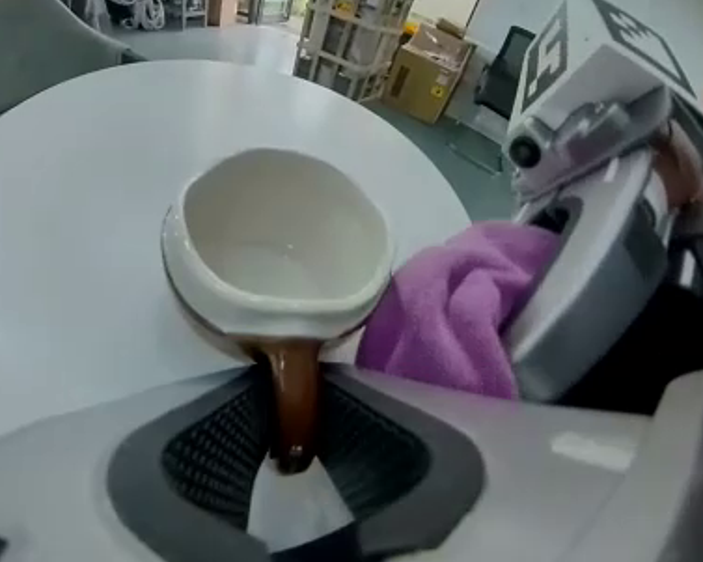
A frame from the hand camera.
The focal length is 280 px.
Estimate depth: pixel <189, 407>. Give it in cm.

6.9 cm.

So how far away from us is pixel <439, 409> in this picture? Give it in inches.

3.4 in.

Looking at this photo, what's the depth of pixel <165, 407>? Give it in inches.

2.6 in.

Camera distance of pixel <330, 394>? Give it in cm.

10.0 cm.

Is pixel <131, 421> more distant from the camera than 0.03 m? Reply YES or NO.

YES.

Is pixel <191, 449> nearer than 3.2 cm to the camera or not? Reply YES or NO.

NO.

